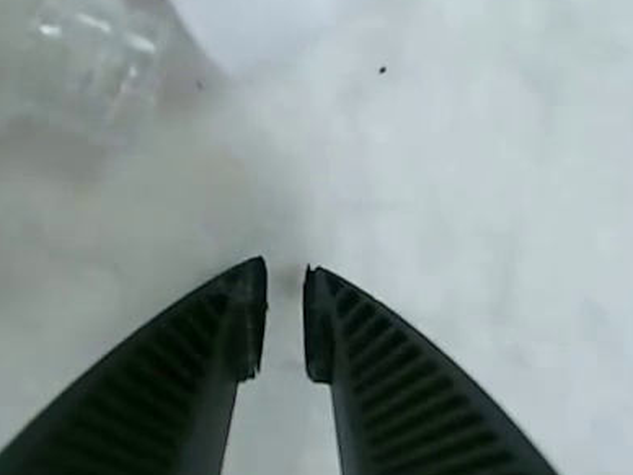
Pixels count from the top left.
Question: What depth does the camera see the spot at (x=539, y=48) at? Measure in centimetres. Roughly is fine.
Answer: About 13 cm.

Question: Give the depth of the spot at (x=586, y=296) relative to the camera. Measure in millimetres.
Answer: It's 143 mm away.

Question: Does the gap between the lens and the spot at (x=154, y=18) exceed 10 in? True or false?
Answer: False

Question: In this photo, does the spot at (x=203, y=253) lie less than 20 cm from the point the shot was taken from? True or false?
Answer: True

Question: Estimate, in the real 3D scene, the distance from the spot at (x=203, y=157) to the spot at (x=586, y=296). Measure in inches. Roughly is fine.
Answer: Close to 3 in.

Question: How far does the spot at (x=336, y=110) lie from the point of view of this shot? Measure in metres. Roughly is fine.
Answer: 0.13 m or so.

